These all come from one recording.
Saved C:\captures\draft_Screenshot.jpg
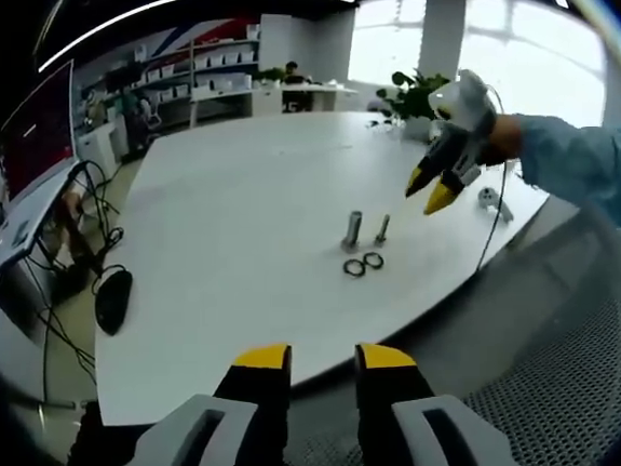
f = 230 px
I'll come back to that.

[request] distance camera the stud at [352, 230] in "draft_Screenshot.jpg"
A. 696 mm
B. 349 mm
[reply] B. 349 mm
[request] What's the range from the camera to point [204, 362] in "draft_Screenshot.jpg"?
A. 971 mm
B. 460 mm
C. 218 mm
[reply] C. 218 mm
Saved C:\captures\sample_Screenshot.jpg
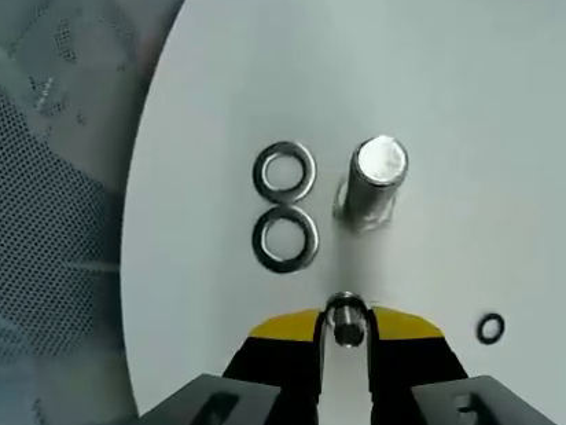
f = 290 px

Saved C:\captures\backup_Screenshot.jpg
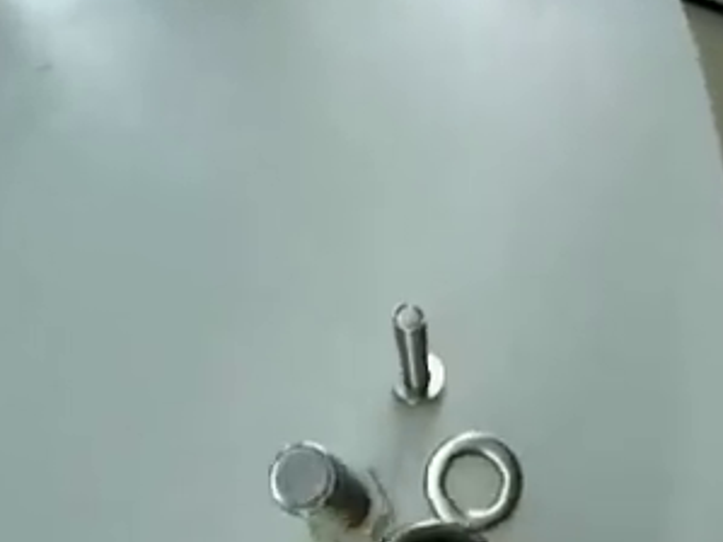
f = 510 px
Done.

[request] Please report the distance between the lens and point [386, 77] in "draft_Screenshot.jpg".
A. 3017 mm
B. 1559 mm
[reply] A. 3017 mm
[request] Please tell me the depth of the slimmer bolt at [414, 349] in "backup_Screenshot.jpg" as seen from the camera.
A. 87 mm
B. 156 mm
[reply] B. 156 mm
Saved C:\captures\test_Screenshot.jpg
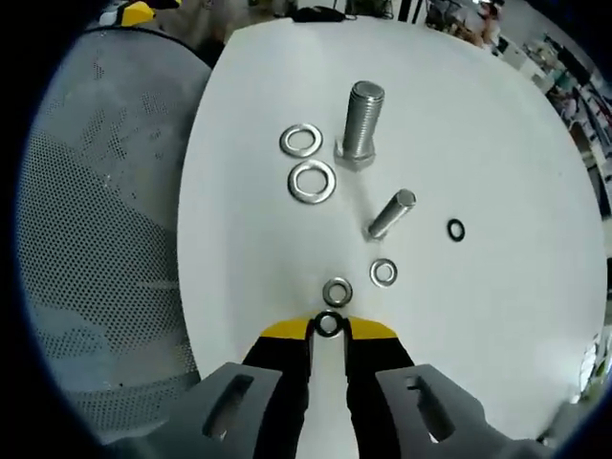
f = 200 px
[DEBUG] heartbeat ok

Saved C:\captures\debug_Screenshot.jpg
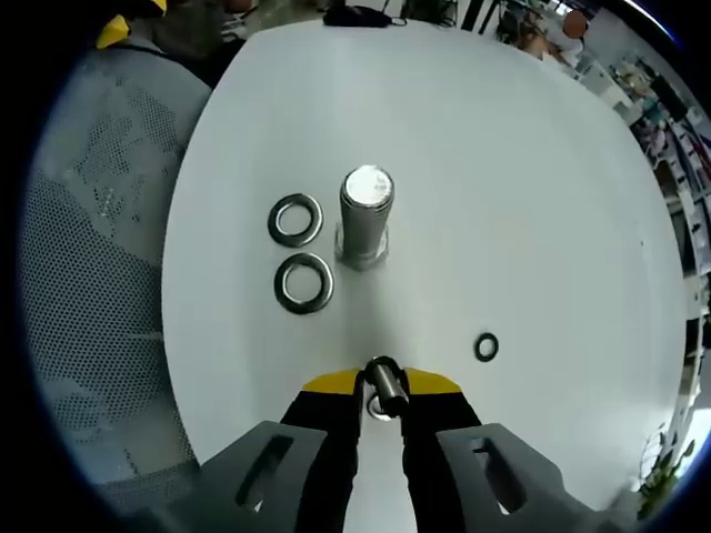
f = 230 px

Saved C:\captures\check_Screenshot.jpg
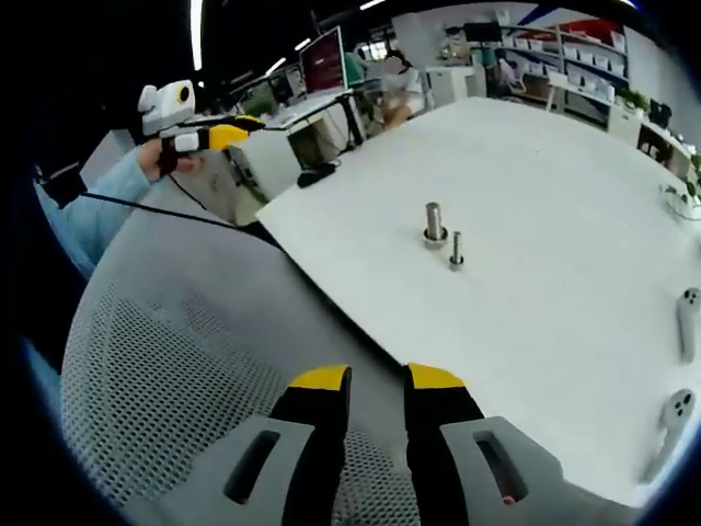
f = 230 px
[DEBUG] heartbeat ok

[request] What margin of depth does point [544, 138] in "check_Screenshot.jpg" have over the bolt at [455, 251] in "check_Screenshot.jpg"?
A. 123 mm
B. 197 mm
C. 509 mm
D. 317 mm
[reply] B. 197 mm
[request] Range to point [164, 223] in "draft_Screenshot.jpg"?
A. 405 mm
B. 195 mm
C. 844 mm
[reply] A. 405 mm
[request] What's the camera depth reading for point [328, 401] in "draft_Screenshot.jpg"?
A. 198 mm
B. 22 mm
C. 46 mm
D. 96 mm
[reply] A. 198 mm
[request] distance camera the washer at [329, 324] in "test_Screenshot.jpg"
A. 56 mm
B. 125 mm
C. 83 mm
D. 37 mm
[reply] B. 125 mm
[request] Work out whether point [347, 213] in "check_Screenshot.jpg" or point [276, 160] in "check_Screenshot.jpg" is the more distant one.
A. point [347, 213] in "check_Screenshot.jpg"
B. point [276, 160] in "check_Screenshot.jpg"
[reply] B. point [276, 160] in "check_Screenshot.jpg"
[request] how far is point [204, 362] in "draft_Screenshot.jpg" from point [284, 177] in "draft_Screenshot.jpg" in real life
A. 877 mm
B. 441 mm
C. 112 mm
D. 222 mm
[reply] B. 441 mm
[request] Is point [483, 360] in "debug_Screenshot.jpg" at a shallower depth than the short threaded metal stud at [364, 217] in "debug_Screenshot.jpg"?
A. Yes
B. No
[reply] B. No
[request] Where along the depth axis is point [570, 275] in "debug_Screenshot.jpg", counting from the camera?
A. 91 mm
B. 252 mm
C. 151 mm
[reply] C. 151 mm
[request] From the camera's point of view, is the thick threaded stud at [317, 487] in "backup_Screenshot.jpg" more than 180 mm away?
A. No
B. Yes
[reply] A. No
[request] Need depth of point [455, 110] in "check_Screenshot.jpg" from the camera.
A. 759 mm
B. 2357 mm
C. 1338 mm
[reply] A. 759 mm
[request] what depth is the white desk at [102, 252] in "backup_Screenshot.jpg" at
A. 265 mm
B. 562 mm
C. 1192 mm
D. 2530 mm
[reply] A. 265 mm
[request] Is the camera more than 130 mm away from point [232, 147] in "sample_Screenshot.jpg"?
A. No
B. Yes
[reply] B. Yes
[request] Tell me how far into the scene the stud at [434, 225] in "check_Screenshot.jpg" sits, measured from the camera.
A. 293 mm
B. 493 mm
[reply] A. 293 mm
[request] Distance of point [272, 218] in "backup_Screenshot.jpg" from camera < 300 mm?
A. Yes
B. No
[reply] A. Yes
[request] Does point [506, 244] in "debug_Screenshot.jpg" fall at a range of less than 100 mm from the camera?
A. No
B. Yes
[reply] A. No
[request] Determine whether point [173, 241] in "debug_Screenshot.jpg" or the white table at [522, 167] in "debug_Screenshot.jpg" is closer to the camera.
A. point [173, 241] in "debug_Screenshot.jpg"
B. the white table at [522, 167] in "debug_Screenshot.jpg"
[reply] A. point [173, 241] in "debug_Screenshot.jpg"
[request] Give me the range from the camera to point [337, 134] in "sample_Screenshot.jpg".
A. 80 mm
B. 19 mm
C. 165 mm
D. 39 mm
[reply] C. 165 mm
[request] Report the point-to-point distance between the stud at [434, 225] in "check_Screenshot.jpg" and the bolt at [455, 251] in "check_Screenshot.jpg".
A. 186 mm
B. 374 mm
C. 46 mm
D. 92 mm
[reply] C. 46 mm
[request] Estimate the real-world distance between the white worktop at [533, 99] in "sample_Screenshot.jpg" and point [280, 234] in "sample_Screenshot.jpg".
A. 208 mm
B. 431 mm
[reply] A. 208 mm
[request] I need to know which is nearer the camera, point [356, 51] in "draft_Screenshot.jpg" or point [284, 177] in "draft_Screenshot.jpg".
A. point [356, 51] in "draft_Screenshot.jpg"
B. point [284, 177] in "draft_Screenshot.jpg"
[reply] B. point [284, 177] in "draft_Screenshot.jpg"
